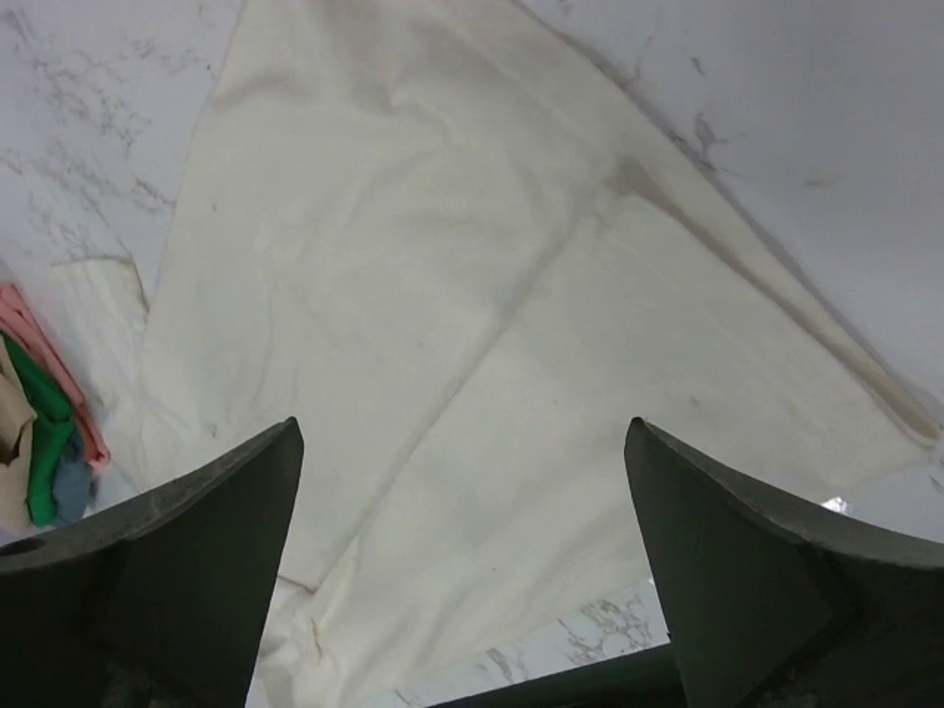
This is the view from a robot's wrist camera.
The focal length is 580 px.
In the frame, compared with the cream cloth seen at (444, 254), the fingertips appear lower.
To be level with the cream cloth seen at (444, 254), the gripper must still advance 0.138 meters.
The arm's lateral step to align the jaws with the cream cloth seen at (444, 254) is 0.009 meters to the left.
